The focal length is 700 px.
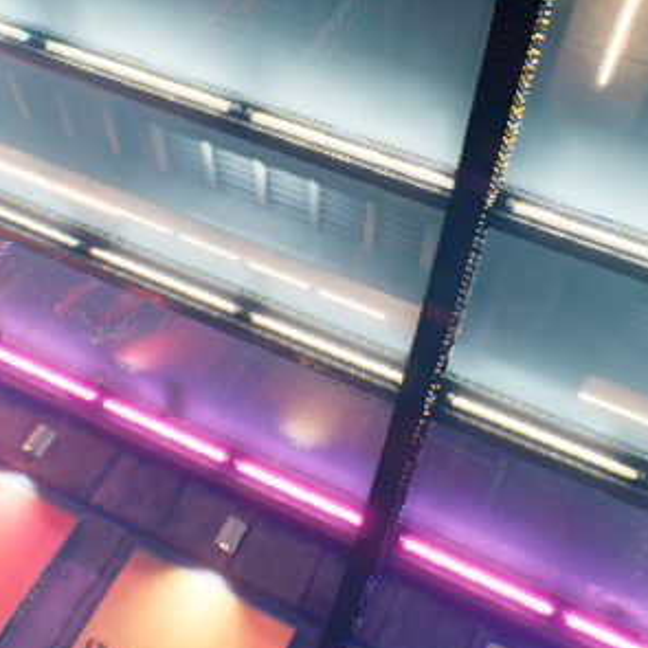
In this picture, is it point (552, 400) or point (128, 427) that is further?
point (552, 400)

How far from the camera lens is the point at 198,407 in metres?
12.6

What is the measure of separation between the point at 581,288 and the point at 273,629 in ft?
29.8

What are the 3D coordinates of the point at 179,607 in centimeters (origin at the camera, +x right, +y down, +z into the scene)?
(-196, 384, 1072)

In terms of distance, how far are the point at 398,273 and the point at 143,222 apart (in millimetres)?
8480

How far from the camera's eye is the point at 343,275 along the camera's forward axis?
65.7 ft

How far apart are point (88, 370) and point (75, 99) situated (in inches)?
487

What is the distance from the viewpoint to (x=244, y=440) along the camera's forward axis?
12.2m

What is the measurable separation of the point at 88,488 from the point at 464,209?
338 inches

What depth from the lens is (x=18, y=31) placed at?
707 cm

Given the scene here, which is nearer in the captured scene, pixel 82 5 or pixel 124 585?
pixel 124 585

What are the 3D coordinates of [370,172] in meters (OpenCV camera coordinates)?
(0.42, -1.37, 6.08)

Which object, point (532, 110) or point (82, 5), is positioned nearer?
point (532, 110)

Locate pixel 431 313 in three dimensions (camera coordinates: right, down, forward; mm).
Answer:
(982, -133, 6276)

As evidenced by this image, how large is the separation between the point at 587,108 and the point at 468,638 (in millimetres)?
8168

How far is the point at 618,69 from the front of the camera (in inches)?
392

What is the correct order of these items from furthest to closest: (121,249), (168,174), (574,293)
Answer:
1. (168,174)
2. (574,293)
3. (121,249)

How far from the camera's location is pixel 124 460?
1201 cm

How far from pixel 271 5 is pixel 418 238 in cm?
753

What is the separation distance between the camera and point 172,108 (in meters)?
6.63

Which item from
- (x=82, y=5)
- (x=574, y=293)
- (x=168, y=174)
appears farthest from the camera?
(x=168, y=174)

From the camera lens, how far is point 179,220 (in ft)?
71.2

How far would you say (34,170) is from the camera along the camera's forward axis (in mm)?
23287
